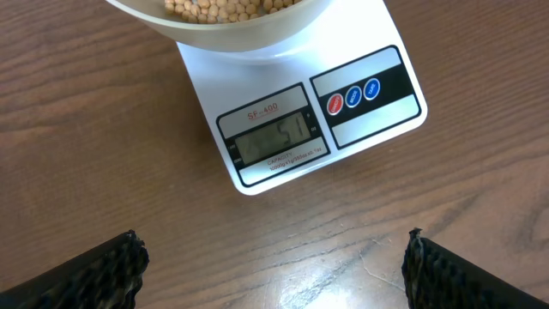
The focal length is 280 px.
How far must the end effector travel sideways and vertically to aim directly at the bowl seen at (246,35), in millimeters? Number only. Use signs: + is right and up.
Answer:
-14, +65
How far must the end effector travel sideways and vertically to aim directly at the scale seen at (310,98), in millimeters? Number only. Positive means right and up.
Answer:
+24, +21
What's the approach distance from the fingertips to the bowl, in millimeters? Number only.
Answer:
71
